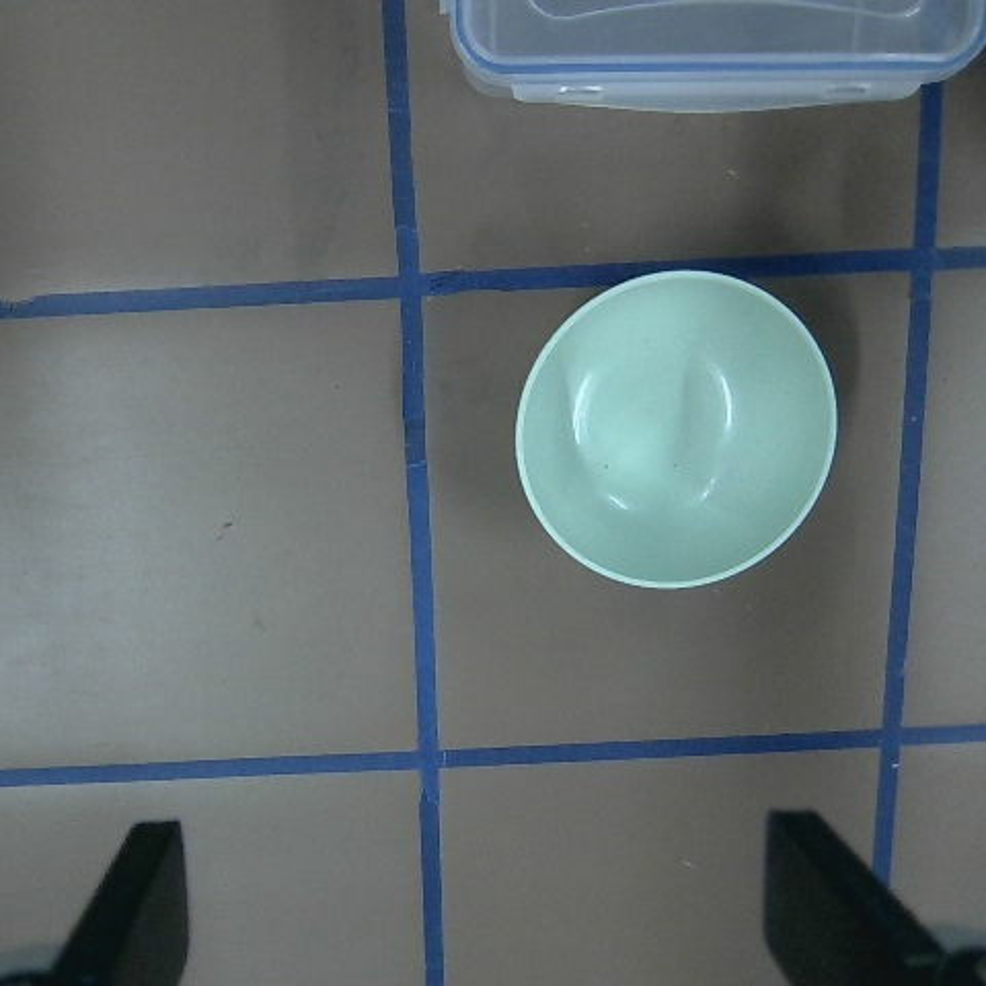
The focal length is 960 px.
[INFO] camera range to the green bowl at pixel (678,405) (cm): 44.8
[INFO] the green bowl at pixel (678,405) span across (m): 0.133
